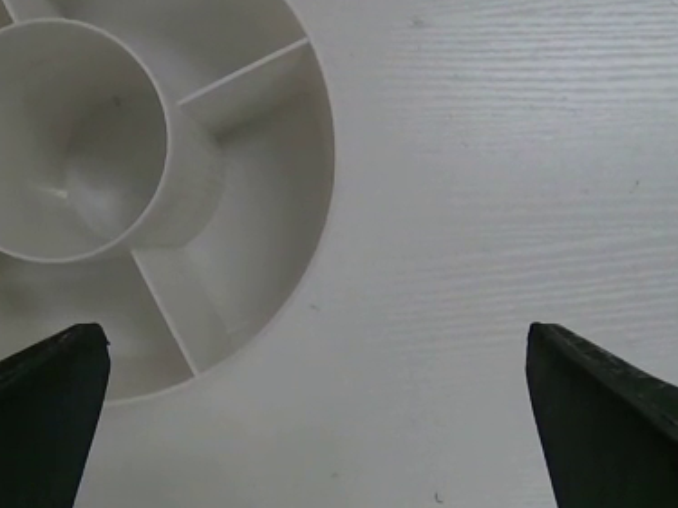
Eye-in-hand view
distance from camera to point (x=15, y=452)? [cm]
Around 11.0 cm
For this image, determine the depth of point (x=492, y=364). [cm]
Around 30.3 cm
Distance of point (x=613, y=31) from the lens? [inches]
Around 11.8 in
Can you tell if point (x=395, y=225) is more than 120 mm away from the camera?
Yes
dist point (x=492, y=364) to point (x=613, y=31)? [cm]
Around 15.1 cm
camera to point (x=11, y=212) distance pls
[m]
Around 0.203 m
